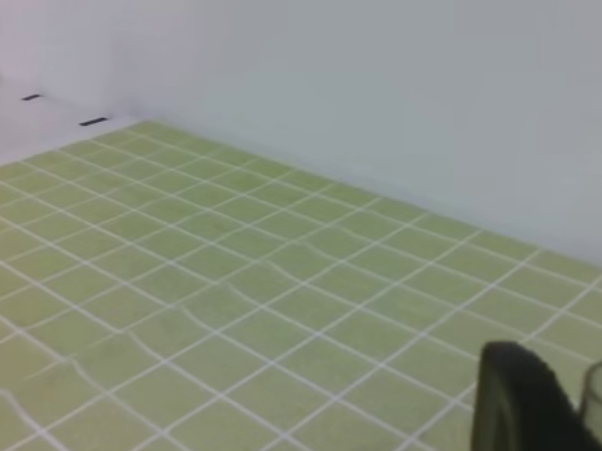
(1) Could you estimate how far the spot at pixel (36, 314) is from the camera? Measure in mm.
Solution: 494 mm.
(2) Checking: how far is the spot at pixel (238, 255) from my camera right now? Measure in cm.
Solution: 56.3 cm.
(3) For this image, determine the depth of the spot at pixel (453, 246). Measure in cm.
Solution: 57.2 cm.
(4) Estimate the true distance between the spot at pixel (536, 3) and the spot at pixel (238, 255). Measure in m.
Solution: 0.261 m.
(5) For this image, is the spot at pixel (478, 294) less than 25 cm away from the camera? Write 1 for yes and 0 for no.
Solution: 0
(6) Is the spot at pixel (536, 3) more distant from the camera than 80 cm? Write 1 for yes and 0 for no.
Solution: 0
